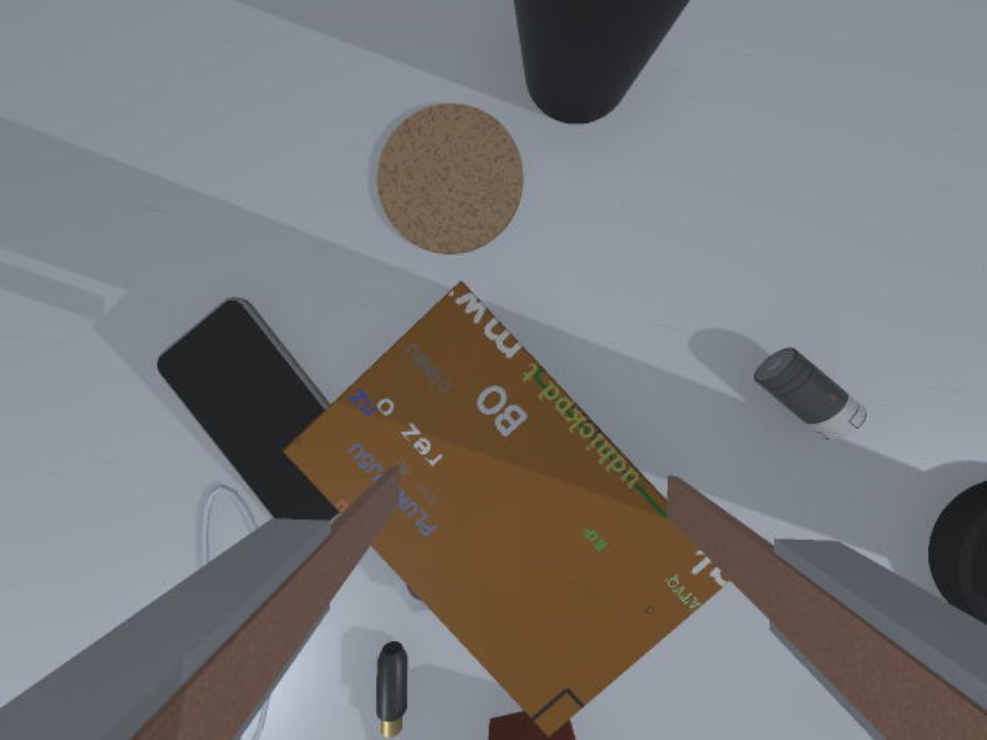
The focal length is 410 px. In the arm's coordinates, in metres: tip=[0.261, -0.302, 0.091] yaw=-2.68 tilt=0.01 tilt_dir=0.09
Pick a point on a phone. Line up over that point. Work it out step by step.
Phone: pixel (250, 404)
Where the gripper would land: (529, 471)
Offset right in the picture: about -0.167 m
Offset up in the picture: about 0.013 m
Picture right, in the arm's axes = (cos(yaw), sin(yaw)) = (cos(-2.68), sin(-2.68)) = (-0.895, -0.445)
Picture up, in the arm's axes = (-sin(yaw), cos(yaw)) = (0.445, -0.895)
Move = offset right * picture right + offset up * picture up = -0.167 * (-0.895, -0.445) + 0.013 * (0.445, -0.895) = (0.155, 0.063) m
New position = tip + move = (0.261, -0.302) + (0.155, 0.063) = (0.416, -0.239) m
Length of the move = sqrt(0.155^2 + 0.063^2) = 0.167 m
Lined up before moving (within 0.02 m)? 0.167 >= 0.02, so no
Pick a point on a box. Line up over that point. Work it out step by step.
Box: pixel (509, 511)
Where the gripper would land: (529, 471)
Offset right in the picture: about -0.007 m
Offset up in the picture: about -0.017 m
Picture right, in the arm's axes = (cos(yaw), sin(yaw)) = (cos(-2.68), sin(-2.68)) = (-0.895, -0.445)
Picture up, in the arm's axes = (-sin(yaw), cos(yaw)) = (0.445, -0.895)
Move = offset right * picture right + offset up * picture up = -0.007 * (-0.895, -0.445) + (-0.017) * (0.445, -0.895) = (-0.001, 0.018) m
New position = tip + move = (0.261, -0.302) + (-0.001, 0.018) = (0.260, -0.284) m
Length of the move = sqrt((-0.001)^2 + 0.018^2) = 0.018 m
Lined up before moving (within 0.02 m)? 0.018 < 0.02, so yes
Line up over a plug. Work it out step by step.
Plug: pixel (392, 688)
Where the gripper would land: (529, 471)
Offset right in the picture: about -0.073 m
Offset up in the picture: about -0.152 m
Picture right, in the arm's axes = (cos(yaw), sin(yaw)) = (cos(-2.68), sin(-2.68)) = (-0.895, -0.445)
Picture up, in the arm's axes = (-sin(yaw), cos(yaw)) = (0.445, -0.895)
Move = offset right * picture right + offset up * picture up = -0.073 * (-0.895, -0.445) + (-0.152) * (0.445, -0.895) = (-0.002, 0.169) m
New position = tip + move = (0.261, -0.302) + (-0.002, 0.169) = (0.259, -0.133) m
Length of the move = sqrt((-0.002)^2 + 0.169^2) = 0.169 m
Lined up before moving (within 0.02 m)? 0.169 >= 0.02, so no
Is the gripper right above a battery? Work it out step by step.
Battery: pixel (810, 393)
Where the gripper would land: (529, 471)
Offset right in the picture: about 0.152 m
Offset up in the picture: about 0.030 m
Picture right, in the arm's axes = (cos(yaw), sin(yaw)) = (cos(-2.68), sin(-2.68)) = (-0.895, -0.445)
Picture up, in the arm's axes = (-sin(yaw), cos(yaw)) = (0.445, -0.895)
Move = offset right * picture right + offset up * picture up = 0.152 * (-0.895, -0.445) + 0.030 * (0.445, -0.895) = (-0.123, -0.094) m
New position = tip + move = (0.261, -0.302) + (-0.123, -0.094) = (0.138, -0.396) m
Length of the move = sqrt((-0.123)^2 + (-0.094)^2) = 0.155 m
Lined up (within 0.02 m)? 0.155 >= 0.02, so no
